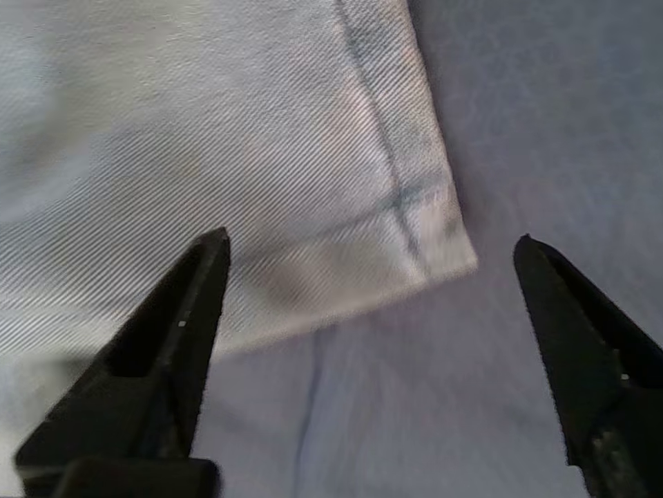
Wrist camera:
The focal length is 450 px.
Operator: From the camera's point of view, how much farther is the point at (92, 311) than the point at (85, 48) in centimeters? Answer in JSON.
Robot: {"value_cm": 2.7}
Operator: What's the depth of the point at (70, 196) in this frame in centimeters? Answer in JSON.
Robot: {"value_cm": 15.4}
Operator: What's the z-distance of the point at (229, 212) from the camera in centimeters? Answer in JSON.
Robot: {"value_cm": 15.1}
Operator: Could you work out the distance between the point at (190, 183) and the point at (85, 48) in centimeters? Answer in JSON.
Robot: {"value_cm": 5.0}
Operator: I need the actual distance from the point at (54, 256) to the point at (69, 185), not the on-screen one. Answer in centimeters. Answer in JSON.
Robot: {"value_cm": 2.6}
Operator: Camera-to-point at (54, 256) range in centimeters? Answer in JSON.
Robot: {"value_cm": 15.8}
Operator: Less than 10 cm from the camera: is that where the point at (69, 185) is? Answer in JSON.
Robot: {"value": false}
Operator: For this image, determine the depth of the point at (190, 183). Answer in centimeters. Answer in JSON.
Robot: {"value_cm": 15.1}
